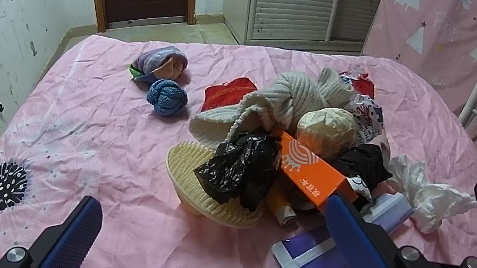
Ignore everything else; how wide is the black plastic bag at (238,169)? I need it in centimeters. ~5.4 cm
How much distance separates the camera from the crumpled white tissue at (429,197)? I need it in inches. ~6.1 in
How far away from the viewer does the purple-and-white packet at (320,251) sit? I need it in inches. ~6.0 in
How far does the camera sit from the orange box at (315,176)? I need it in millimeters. ~156 mm
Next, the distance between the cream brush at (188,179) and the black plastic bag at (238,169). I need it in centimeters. ~3.3 cm
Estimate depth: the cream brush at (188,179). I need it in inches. ~6.5 in
